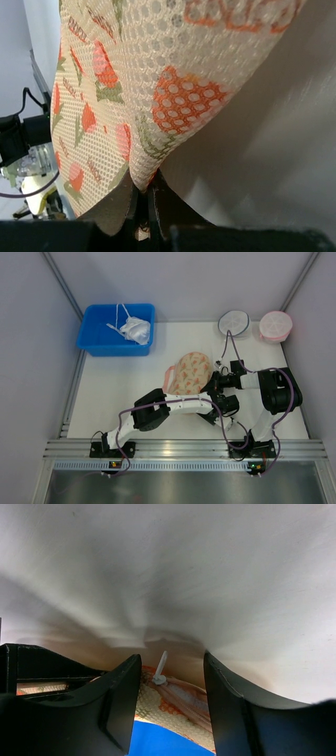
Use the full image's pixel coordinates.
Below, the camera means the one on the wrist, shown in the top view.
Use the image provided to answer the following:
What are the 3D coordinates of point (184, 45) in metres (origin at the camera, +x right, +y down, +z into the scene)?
(0.004, -0.020, 0.070)

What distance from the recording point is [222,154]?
123 millimetres

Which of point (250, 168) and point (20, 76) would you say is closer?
point (250, 168)

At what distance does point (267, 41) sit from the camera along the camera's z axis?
68 mm

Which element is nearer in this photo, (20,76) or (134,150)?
(134,150)

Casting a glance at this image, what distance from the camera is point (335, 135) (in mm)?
78

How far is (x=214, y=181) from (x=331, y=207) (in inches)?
2.19

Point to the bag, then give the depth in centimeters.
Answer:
(138, 69), 8.0 centimeters

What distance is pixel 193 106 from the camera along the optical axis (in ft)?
0.269

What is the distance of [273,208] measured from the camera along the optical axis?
10.5 cm

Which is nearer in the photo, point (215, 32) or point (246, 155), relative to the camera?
point (215, 32)

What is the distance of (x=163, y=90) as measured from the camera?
0.259ft

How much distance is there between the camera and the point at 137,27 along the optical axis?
7.4cm

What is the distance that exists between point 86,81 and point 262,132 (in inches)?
4.07

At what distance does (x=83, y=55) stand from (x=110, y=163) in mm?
63

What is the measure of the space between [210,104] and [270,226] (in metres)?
0.061

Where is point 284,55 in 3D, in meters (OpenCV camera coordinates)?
(0.036, -0.022, 0.086)

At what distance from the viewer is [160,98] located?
0.266 ft
